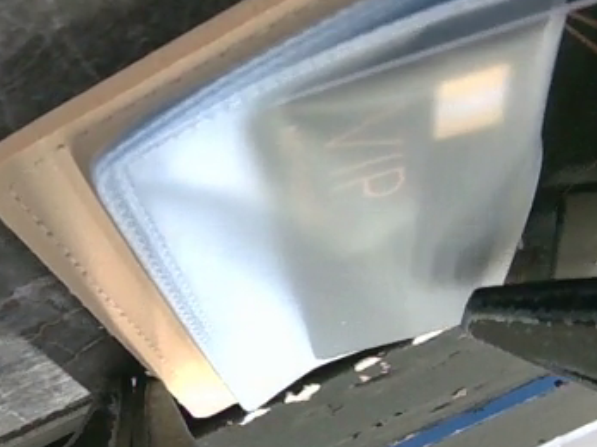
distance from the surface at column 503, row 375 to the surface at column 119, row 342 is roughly 134 mm
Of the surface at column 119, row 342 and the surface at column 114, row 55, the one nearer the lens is the surface at column 114, row 55.
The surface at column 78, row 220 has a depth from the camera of 95 mm.
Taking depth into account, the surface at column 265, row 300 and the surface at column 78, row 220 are 39 mm apart.
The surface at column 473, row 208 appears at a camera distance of 134 mm.
